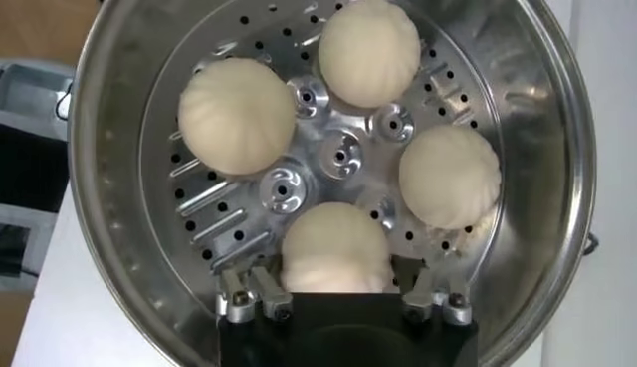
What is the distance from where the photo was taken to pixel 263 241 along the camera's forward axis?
0.231m

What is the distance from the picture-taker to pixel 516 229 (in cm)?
21.9

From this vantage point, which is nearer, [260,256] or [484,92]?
[260,256]

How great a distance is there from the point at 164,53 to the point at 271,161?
10.2 centimetres

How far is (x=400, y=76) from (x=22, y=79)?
107.3cm

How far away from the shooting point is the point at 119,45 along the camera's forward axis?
17.2 cm

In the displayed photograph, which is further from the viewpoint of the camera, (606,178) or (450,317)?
(606,178)

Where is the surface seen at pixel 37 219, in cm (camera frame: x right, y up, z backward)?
(-67.5, -8.3, -76.6)

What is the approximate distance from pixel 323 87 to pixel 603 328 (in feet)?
1.386

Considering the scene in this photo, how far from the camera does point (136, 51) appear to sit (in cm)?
18.7

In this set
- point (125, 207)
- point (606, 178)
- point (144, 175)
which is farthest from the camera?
point (606, 178)

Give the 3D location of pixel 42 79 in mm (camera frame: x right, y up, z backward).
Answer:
(-736, 277, -850)

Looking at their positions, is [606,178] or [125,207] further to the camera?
[606,178]

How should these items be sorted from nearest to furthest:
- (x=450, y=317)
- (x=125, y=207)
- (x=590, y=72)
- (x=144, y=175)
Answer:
1. (x=450, y=317)
2. (x=125, y=207)
3. (x=144, y=175)
4. (x=590, y=72)

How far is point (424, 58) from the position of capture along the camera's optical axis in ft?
0.874

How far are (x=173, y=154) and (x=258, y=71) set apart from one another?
8.4cm

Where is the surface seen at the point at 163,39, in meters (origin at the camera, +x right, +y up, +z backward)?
(-0.102, 0.093, -0.208)

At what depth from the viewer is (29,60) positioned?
82.8cm

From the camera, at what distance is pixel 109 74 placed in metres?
0.170

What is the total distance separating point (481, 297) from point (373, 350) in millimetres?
129

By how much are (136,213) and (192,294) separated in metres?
0.063

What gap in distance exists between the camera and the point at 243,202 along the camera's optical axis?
0.759ft

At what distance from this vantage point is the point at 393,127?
0.255 meters
